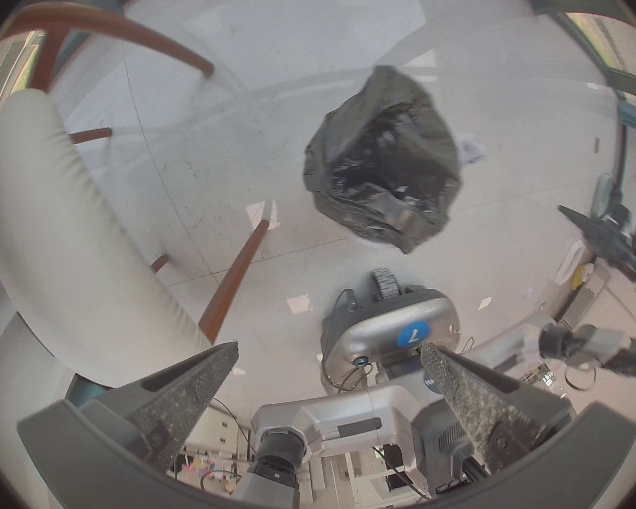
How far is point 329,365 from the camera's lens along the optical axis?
551 mm

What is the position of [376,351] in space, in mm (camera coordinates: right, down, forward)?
(159, 267, 482)

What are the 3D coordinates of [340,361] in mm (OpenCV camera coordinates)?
(65, 313, 521)

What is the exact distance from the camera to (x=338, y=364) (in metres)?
0.531

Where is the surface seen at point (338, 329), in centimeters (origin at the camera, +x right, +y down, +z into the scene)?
(5.9, 22.3, 54.9)

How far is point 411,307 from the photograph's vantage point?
46.9 centimetres

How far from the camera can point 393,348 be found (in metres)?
0.484

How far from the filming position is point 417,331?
0.471 meters

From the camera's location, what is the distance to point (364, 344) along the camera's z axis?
1.563 feet

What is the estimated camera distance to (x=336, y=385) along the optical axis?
23.37 inches

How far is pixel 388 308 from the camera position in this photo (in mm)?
489

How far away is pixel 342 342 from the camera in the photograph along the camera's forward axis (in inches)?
19.67
